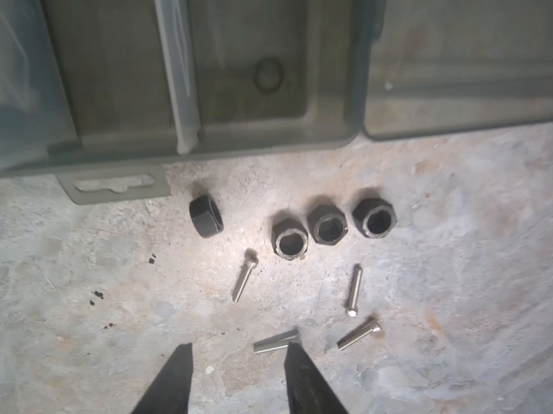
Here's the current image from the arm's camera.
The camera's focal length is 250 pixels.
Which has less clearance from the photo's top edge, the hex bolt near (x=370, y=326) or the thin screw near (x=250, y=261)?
the thin screw
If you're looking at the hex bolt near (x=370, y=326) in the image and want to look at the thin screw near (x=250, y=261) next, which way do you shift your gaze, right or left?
left
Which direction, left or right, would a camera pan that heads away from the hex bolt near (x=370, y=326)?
left
